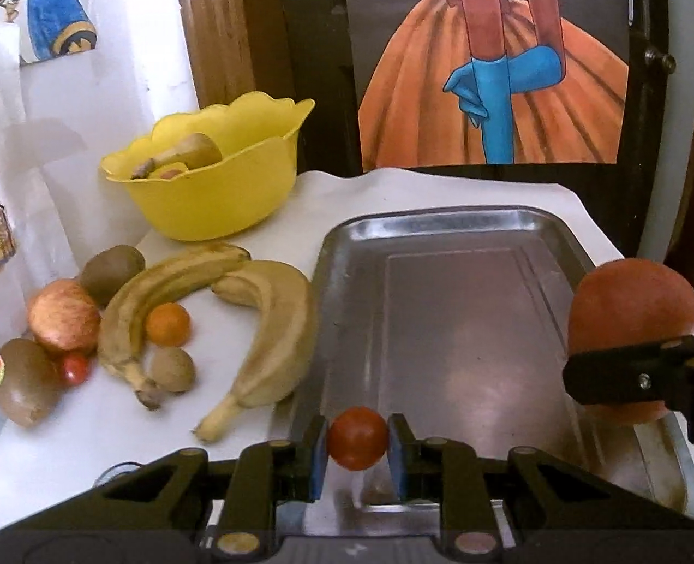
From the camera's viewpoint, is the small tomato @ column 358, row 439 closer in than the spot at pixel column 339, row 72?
Yes

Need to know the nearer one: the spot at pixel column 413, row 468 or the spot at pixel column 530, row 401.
spot at pixel column 413, row 468

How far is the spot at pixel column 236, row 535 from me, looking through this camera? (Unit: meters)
0.057

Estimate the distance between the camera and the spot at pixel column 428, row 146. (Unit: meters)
0.733

